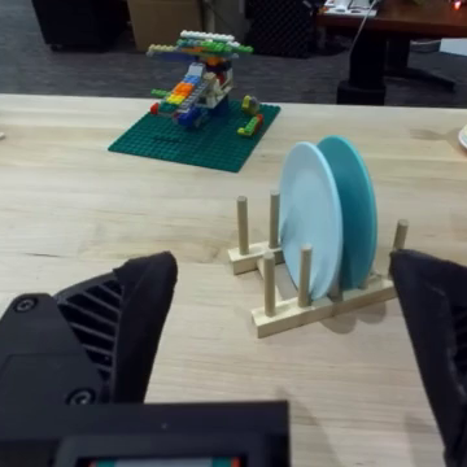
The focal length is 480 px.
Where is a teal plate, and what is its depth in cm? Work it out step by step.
Position in the image: (348, 167)
Endpoints: (340, 136), (363, 281)
Size in the image = √((363 − 340)² + (281 − 136)²) = 147 px
Actual size ≈ 10.1 cm
Depth = focal length × actual size / size in the image = 480 × 10.1 / 147 = 33.0 cm
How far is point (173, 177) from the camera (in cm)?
50.7
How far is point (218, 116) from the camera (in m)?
0.600
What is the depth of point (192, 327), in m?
0.353
